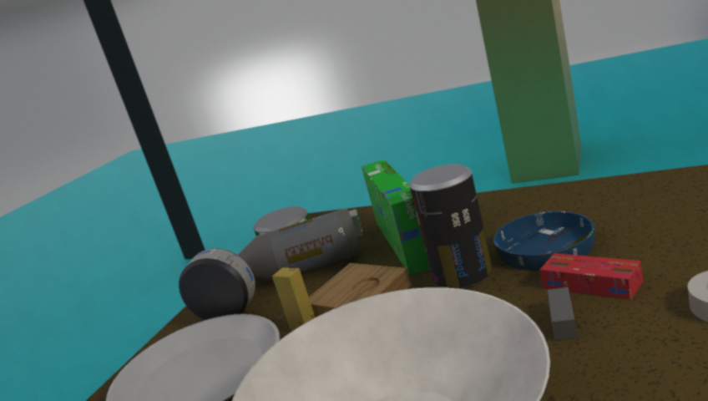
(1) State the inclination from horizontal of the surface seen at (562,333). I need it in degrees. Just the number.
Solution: 90
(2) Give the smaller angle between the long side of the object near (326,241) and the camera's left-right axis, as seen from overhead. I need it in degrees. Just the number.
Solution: 10
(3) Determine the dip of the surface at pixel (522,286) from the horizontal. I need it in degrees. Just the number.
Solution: 0
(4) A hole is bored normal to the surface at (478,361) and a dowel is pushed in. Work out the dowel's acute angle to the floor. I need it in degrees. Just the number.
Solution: 47
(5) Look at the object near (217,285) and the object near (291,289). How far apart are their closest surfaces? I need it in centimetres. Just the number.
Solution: 6.6
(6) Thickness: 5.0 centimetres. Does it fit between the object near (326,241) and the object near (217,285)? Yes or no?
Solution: no
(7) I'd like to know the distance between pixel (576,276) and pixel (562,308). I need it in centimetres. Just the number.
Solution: 5.8
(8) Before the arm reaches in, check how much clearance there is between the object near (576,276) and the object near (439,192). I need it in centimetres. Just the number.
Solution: 6.3
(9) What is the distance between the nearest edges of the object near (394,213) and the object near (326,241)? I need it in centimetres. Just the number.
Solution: 4.0
